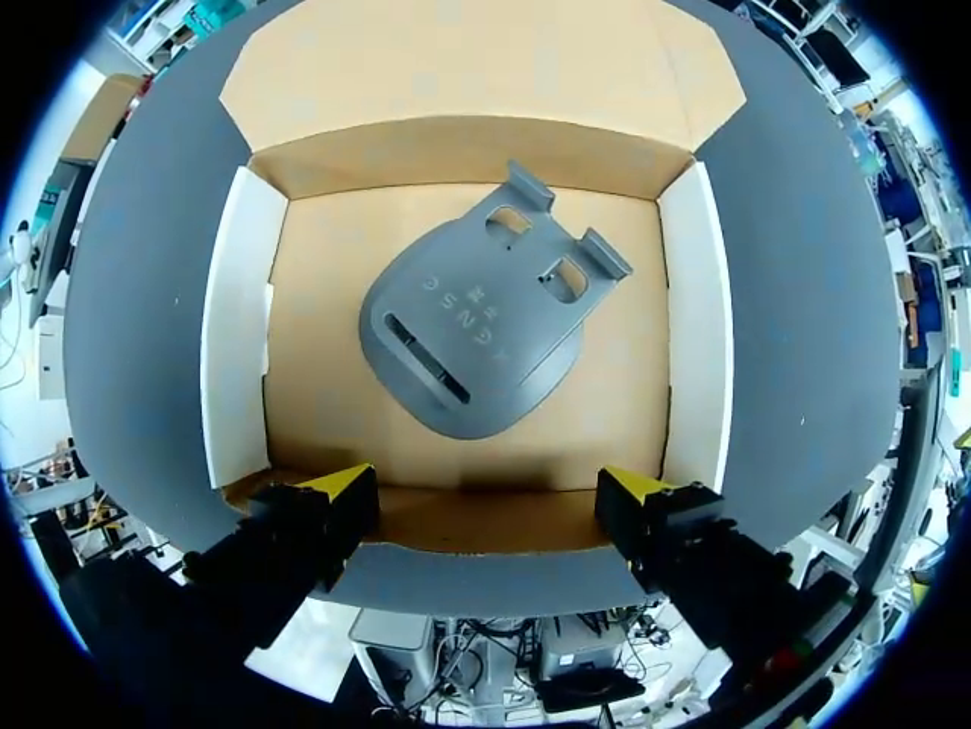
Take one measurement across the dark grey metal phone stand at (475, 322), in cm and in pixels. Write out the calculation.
True size ≈ 9.3 cm
Endpoints: (398, 400), (566, 231)
Size in the image = √((566 − 398)² + (400 − 231)²) = 238 px
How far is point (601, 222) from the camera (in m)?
0.13
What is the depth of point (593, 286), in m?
0.11
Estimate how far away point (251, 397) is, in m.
0.12
